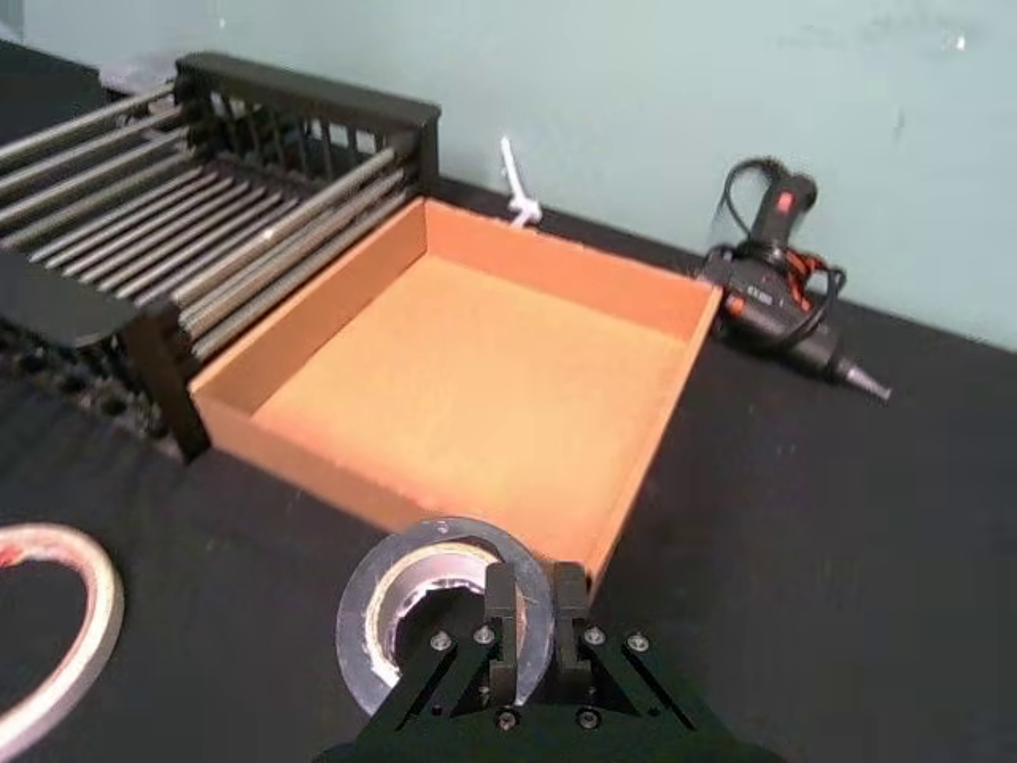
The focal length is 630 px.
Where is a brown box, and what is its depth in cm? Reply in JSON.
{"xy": [482, 369], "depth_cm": 35.0}
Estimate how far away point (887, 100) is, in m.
0.349
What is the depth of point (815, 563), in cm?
27.3
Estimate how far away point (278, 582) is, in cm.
25.8
